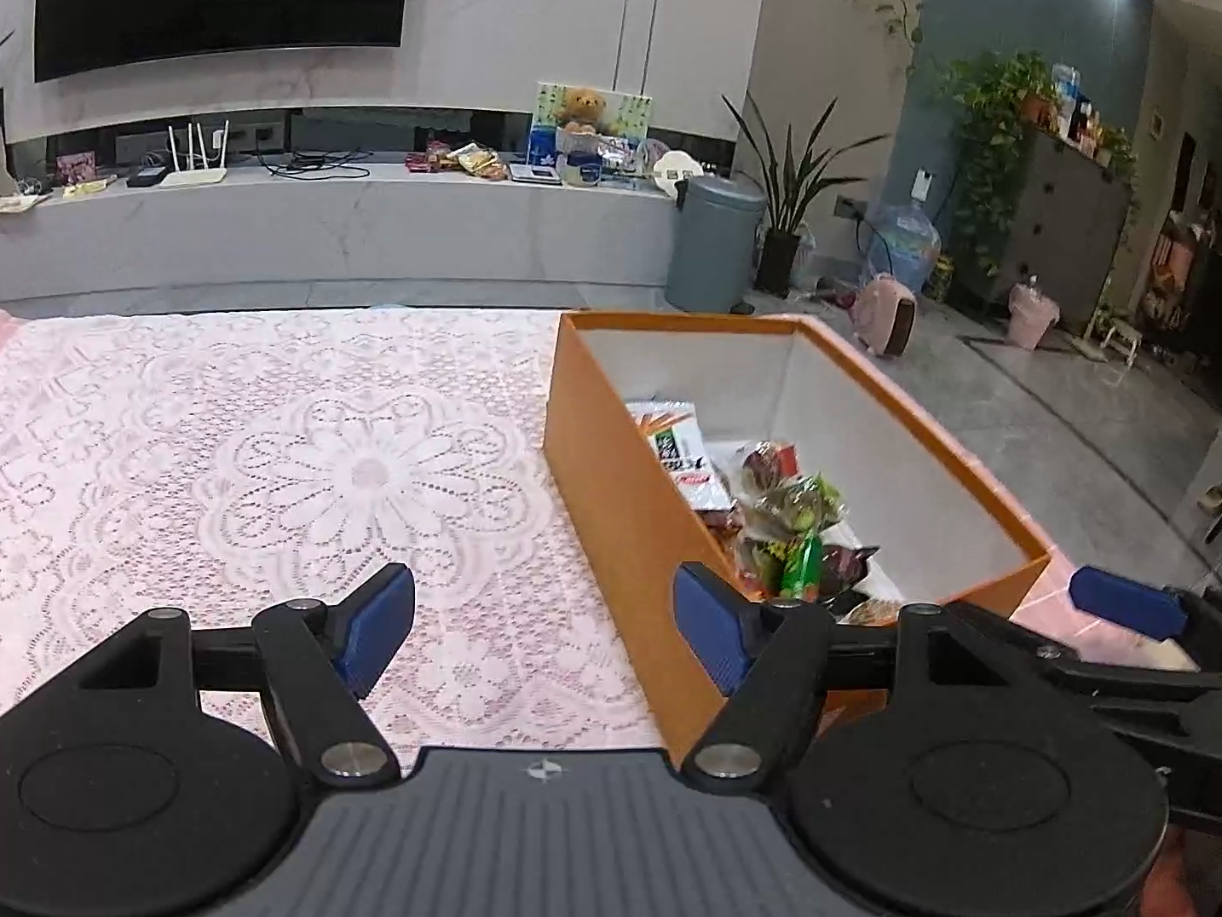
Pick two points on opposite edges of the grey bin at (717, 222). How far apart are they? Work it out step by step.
Actual span ≈ 23.7 cm
Opposite edges: (674, 238), (753, 254)
Span in pixels = sqrt((753 - 674)^2 + (254 - 238)^2) = 81 px
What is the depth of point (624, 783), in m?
0.059
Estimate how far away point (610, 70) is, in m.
1.814
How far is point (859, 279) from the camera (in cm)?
231.2
